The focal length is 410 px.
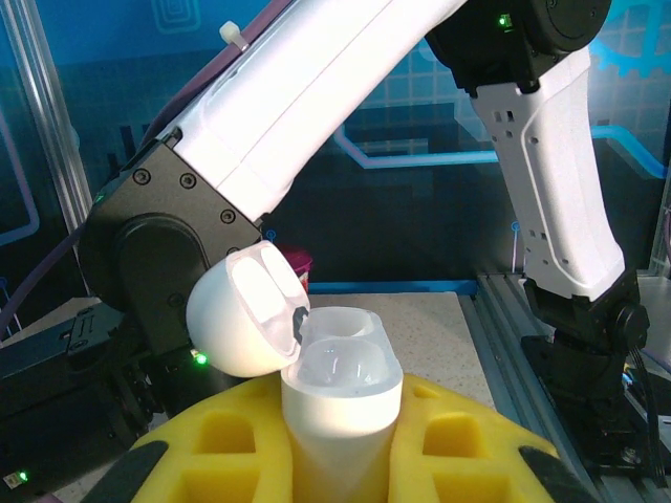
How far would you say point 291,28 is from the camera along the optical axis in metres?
0.180

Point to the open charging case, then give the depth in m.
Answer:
[342,377], 0.065 m

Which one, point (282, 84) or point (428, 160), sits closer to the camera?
point (282, 84)

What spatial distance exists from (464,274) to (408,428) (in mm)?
690

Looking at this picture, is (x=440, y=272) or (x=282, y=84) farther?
(x=440, y=272)

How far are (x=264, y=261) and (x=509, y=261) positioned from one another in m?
0.700

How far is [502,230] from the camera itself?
27.09 inches

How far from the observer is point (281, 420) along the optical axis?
2.69 inches

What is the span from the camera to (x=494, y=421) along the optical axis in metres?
0.067

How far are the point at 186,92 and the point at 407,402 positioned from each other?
0.177 meters

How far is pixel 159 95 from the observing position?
0.688 m

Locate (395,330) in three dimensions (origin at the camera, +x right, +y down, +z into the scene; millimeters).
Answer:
(84, 111, 569)

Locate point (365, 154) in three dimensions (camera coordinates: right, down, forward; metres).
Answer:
(0.050, -0.160, 0.677)

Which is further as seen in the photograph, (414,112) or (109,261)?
(414,112)

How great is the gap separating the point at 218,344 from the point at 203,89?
0.156 metres

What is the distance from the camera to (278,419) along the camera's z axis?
6.9 cm

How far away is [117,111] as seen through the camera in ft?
2.315

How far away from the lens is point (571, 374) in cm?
39.4
